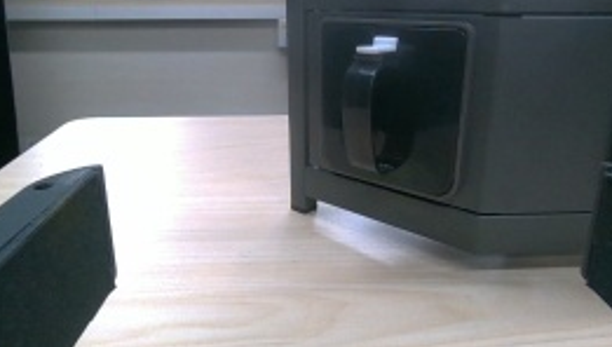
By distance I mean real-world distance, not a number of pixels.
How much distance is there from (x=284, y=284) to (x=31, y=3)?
1.50 m

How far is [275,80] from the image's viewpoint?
1.59m

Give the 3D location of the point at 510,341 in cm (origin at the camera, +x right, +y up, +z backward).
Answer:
(7.6, -6.3, -19.4)

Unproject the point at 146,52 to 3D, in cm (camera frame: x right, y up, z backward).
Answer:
(-48.4, 36.7, -152.4)

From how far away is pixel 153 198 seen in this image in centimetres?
33.0

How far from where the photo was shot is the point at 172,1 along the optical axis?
1465mm

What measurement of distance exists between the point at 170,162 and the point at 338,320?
0.794 feet

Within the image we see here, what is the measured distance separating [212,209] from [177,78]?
4.377ft

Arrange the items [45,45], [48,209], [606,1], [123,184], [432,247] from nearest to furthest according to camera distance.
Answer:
1. [48,209]
2. [606,1]
3. [432,247]
4. [123,184]
5. [45,45]

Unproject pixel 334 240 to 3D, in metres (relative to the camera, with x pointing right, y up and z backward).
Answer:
(0.015, -0.035, -0.275)

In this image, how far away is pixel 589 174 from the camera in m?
0.22

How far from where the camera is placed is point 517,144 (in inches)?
8.46

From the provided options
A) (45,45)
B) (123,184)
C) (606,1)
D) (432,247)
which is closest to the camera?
(606,1)

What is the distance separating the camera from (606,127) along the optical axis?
216 millimetres

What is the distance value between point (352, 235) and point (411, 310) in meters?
0.07

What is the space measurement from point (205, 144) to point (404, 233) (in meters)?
0.24

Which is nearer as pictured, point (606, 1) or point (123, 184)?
point (606, 1)

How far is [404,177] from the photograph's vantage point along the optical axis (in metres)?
0.24

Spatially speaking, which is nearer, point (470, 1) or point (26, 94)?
point (470, 1)

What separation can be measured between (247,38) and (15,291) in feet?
5.07

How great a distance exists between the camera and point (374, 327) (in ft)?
0.66

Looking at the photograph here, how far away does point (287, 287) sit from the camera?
0.23 metres

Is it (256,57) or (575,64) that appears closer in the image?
(575,64)
